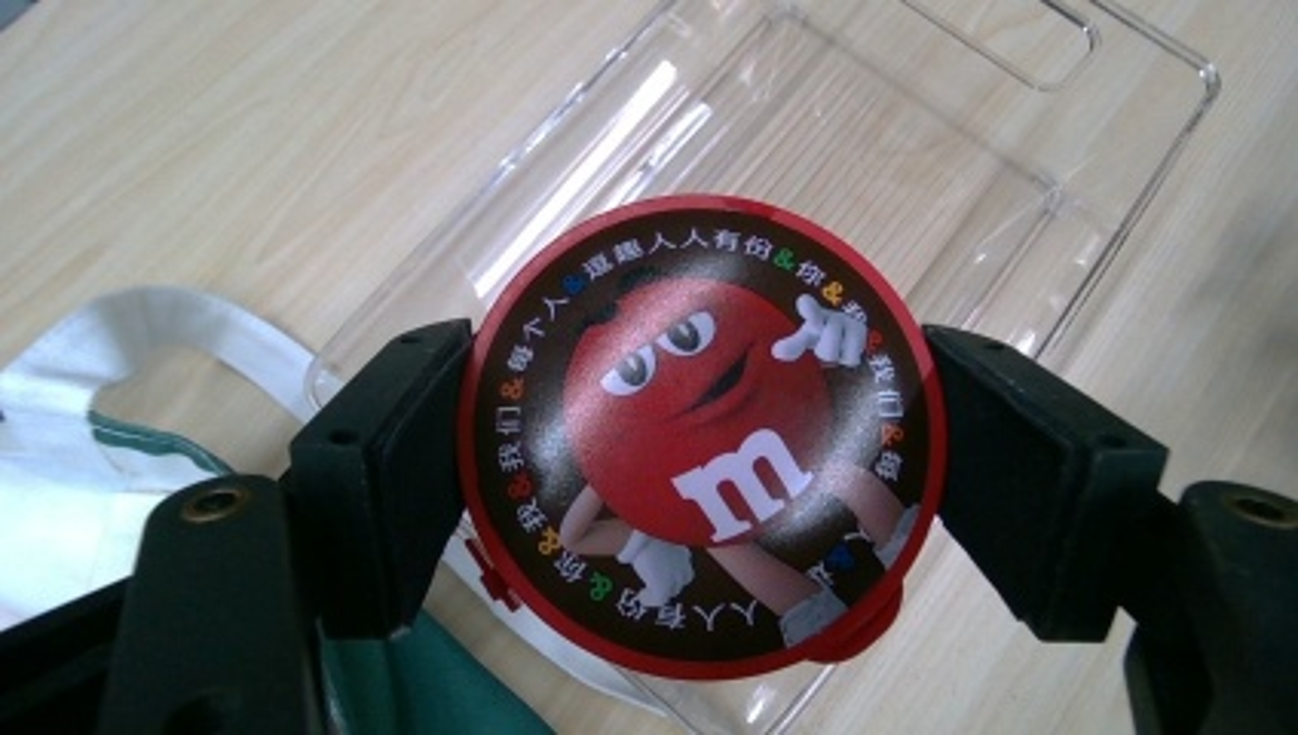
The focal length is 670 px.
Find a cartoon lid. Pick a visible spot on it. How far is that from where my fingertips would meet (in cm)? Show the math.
Where the fingertips would meet: at (708, 379), depth ≈ 11.2 cm
Cartoon lid: at (705, 424), depth ≈ 7.8 cm
Ahead = object depth - fingertip depth = 7.8 - 11.2 = -3.4 cm
Right of the fingertips ≈ -0.3 cm
Down from the fingertips ≈ 0.5 cm
Total distance = √(ahead² + right² + down²) = √((-3.4)² + (-0.3)² + 0.5²) = 3.4 cm
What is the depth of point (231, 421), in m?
0.258
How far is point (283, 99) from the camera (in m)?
0.293
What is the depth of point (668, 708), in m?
0.235
